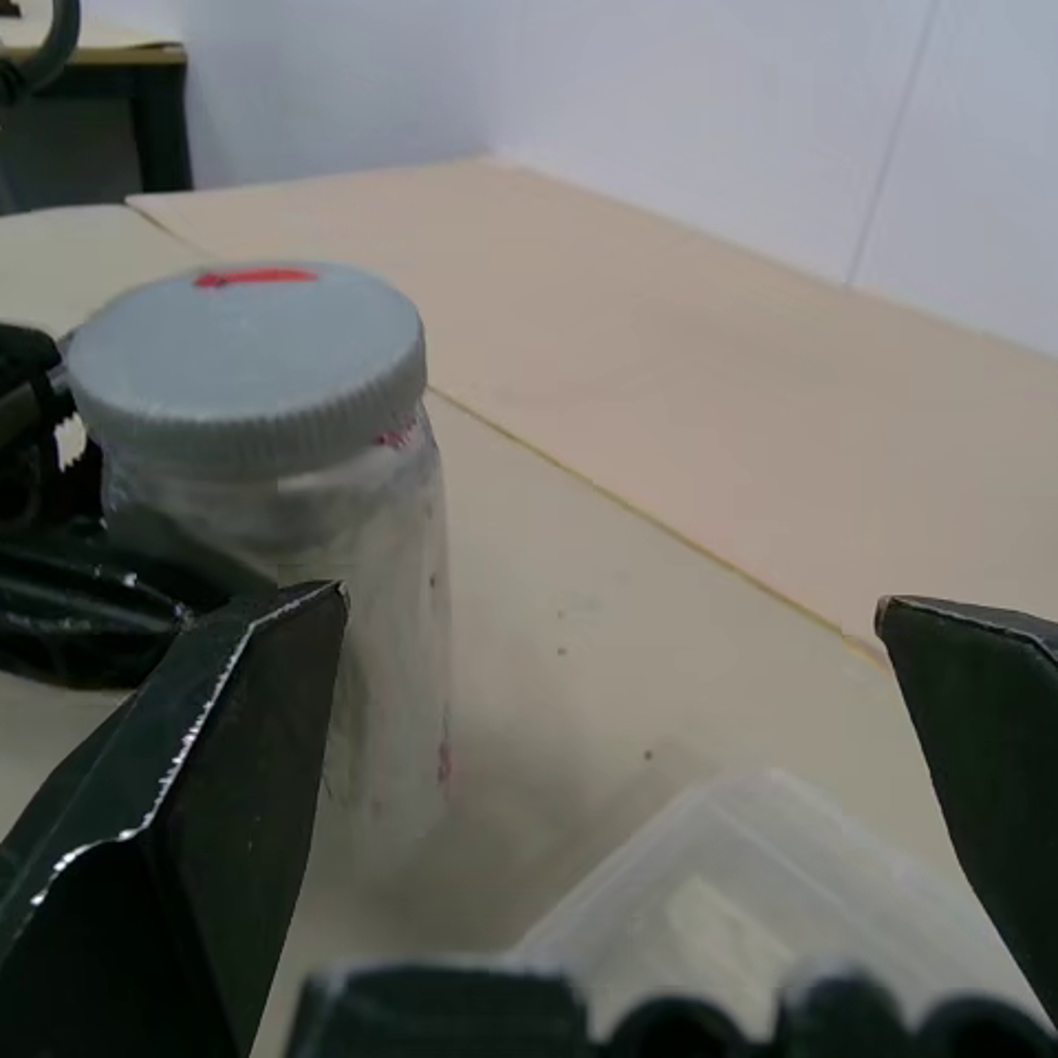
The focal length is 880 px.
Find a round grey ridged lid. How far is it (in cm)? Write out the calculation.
Location: (234, 373)
Opposite edges: (74, 388), (424, 353)
Apparent size = √((424 − 74)² + (388 − 353)²) = 352 px
True size ≈ 4.7 cm
Distance = focal length × true size ÷ apparent size = 880 × 4.7 ÷ 352 = 11.8 cm
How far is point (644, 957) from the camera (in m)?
0.21
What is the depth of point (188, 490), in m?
0.12
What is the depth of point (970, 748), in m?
0.09
